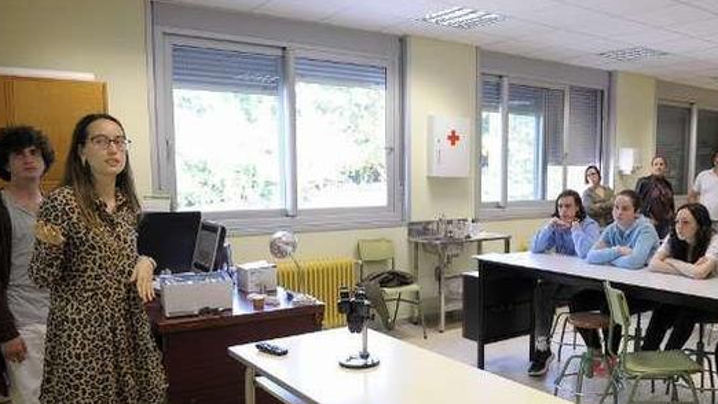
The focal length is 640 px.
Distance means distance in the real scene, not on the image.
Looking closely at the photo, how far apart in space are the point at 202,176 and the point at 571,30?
3395 millimetres

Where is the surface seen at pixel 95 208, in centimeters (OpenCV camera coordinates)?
(-80, 2, 208)

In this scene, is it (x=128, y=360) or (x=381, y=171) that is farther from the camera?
(x=381, y=171)

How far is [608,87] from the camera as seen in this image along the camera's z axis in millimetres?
7607

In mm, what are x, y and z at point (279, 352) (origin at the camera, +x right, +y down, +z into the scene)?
(-279, 544, 2324)

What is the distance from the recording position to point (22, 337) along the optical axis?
2.89 m

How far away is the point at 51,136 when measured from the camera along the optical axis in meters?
4.20

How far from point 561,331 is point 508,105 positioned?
271 centimetres

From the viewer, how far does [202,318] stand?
291 centimetres

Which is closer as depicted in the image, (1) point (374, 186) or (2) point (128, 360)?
(2) point (128, 360)

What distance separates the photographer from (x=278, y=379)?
207 centimetres

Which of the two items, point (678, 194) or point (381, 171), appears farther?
point (678, 194)

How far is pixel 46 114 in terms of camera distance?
4.20 meters

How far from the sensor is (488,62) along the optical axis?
6.59 m

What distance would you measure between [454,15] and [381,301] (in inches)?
135

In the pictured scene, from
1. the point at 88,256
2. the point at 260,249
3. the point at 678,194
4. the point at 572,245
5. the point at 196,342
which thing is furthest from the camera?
the point at 678,194

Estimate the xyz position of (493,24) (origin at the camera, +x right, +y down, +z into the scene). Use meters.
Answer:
(1.15, -1.51, 5.49)

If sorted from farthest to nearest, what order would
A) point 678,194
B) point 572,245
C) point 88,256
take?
point 678,194
point 572,245
point 88,256

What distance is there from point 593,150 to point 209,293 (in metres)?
5.94

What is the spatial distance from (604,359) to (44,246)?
320cm

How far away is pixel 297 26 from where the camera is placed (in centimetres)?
552

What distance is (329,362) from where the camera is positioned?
2.22 meters

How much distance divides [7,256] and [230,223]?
2.49 metres
